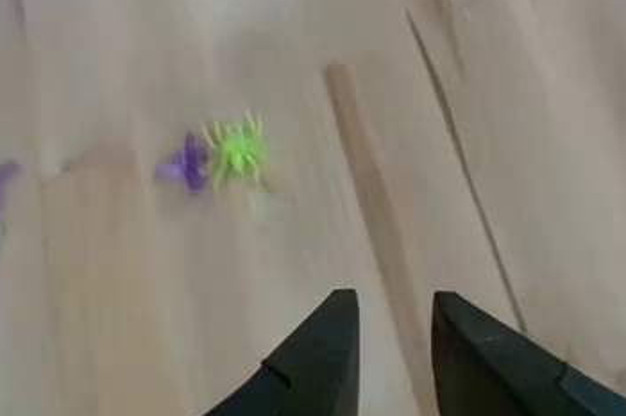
In image terms, is the needed movement of the spider to the left or to the right to align it with the gripper?
1) left
2) right
2) right
What direction should the gripper shift laterally to get farther from the small purple trinket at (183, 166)?
1) right
2) left
1) right
Does 7 centimetres of forward motion overshoot the spider, in terms of where the gripper's fingertips end up?
1) Yes
2) No
2) No
